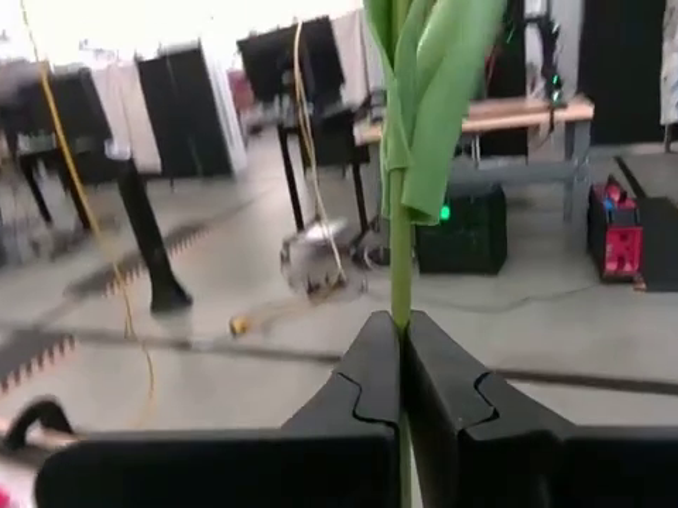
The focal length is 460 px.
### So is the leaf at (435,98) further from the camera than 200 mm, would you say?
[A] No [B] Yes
[A] No

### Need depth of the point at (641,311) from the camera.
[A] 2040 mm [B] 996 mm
[A] 2040 mm

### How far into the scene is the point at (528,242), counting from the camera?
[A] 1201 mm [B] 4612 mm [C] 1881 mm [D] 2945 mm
[D] 2945 mm

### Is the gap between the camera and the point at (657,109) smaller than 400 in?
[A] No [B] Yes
[B] Yes

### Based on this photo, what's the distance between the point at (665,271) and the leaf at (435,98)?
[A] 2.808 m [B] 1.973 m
[A] 2.808 m

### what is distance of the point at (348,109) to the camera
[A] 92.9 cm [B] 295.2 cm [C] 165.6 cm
[B] 295.2 cm

